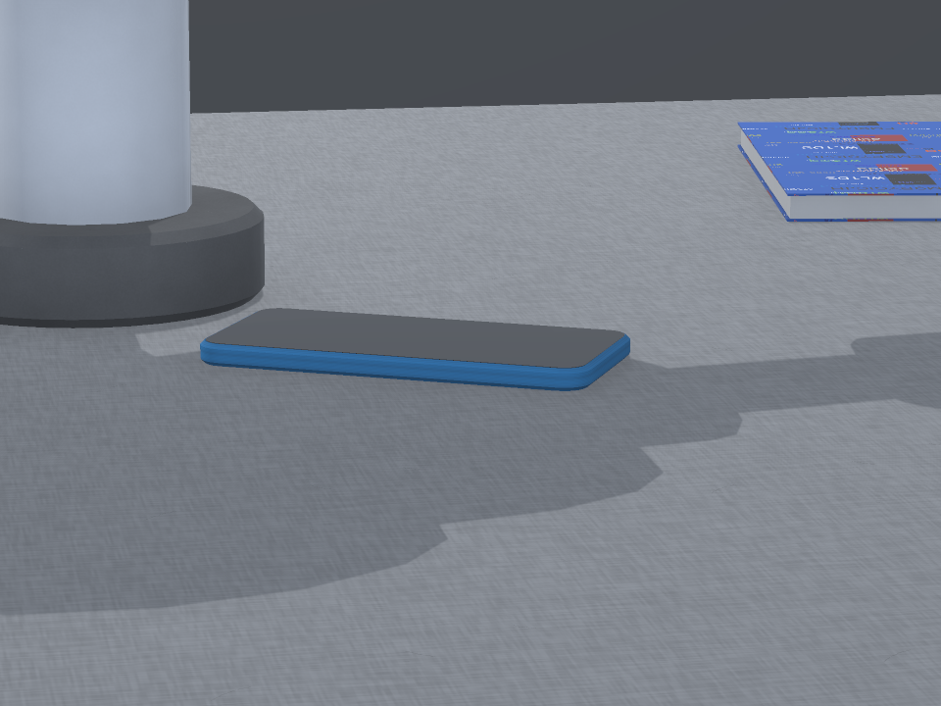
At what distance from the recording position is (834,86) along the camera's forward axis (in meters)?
2.05

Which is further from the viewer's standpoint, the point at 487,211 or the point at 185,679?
the point at 487,211

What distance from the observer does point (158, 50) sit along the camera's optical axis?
1.28 metres

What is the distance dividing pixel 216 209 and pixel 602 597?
438 millimetres

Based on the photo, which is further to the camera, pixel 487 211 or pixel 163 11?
pixel 487 211

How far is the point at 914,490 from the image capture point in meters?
1.03

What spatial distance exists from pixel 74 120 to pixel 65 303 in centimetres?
7.1

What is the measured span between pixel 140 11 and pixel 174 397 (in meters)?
0.19

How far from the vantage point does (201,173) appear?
1.62 m

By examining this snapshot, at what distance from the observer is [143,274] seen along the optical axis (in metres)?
1.26

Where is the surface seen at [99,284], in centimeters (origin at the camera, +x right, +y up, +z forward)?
(-13.9, 2.5, 125.7)

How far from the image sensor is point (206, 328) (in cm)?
126.2

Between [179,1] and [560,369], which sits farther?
[179,1]

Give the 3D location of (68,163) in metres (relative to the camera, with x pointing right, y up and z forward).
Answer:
(-0.153, 0.072, 1.275)

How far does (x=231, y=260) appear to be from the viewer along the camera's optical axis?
1287mm

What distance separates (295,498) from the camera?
3.343 ft

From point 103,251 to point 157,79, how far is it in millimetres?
74

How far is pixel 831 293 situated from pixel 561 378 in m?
0.21

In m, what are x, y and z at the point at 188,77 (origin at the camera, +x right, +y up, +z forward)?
(-0.110, 0.107, 1.312)

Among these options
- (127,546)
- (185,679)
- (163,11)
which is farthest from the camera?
(163,11)

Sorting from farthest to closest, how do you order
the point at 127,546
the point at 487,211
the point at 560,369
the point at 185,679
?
1. the point at 487,211
2. the point at 560,369
3. the point at 127,546
4. the point at 185,679

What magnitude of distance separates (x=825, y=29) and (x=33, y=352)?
0.92 metres

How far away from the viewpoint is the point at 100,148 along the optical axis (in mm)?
1275
